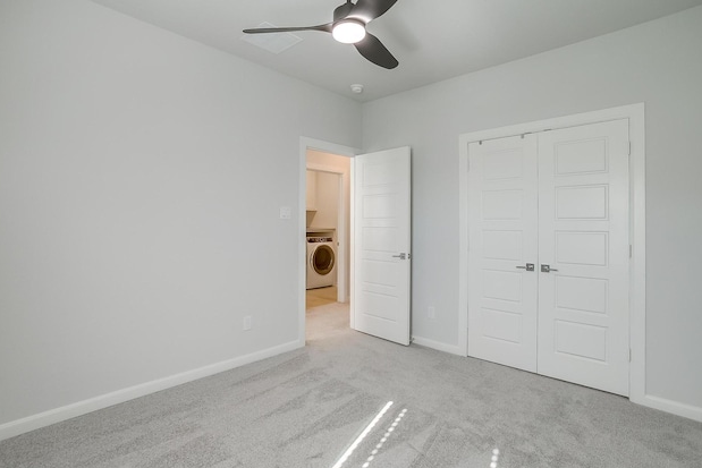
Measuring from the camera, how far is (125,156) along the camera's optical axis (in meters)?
2.32

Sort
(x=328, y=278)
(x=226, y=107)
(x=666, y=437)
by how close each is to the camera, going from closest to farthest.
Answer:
1. (x=666, y=437)
2. (x=226, y=107)
3. (x=328, y=278)

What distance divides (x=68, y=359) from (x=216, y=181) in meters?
1.52

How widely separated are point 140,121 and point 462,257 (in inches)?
112

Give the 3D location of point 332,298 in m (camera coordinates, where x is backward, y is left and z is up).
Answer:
(-5.79, 0.31, -1.10)

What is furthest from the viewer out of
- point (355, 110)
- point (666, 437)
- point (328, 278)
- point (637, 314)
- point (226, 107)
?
point (328, 278)

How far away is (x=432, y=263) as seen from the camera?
11.3 ft

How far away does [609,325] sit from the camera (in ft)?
8.13

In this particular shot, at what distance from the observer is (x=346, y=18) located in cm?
175

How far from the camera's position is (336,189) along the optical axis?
672 cm

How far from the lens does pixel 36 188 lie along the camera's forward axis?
200 centimetres

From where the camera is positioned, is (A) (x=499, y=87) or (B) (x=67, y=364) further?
(A) (x=499, y=87)

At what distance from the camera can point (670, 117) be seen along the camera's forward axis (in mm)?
2256

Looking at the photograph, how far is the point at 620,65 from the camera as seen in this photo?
7.97 feet

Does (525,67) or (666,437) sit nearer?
(666,437)

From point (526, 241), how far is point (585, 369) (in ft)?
3.41

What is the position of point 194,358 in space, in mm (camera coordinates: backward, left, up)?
(-2681, 1230, -981)

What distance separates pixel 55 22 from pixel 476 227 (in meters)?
3.35

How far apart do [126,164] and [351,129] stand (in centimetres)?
231

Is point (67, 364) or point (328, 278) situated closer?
point (67, 364)

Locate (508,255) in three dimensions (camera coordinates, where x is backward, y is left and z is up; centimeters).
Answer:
(-295, -137, -19)

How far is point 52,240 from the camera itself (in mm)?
2052

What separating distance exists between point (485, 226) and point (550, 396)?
55.0 inches
